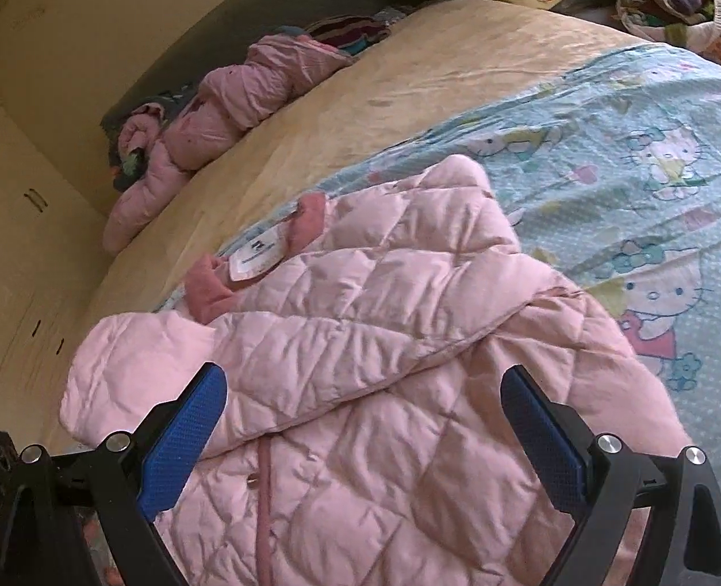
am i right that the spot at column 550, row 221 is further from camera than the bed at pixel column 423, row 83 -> no
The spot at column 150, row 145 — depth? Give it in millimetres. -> I'd estimate 1292 millimetres.
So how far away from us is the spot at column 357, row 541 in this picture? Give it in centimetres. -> The camera is 18.0 centimetres from the spot at column 357, row 541.
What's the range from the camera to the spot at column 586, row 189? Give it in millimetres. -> 265 millimetres.
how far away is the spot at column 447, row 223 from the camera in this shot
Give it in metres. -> Somewhere near 0.269 metres.
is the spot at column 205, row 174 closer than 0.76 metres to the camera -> no
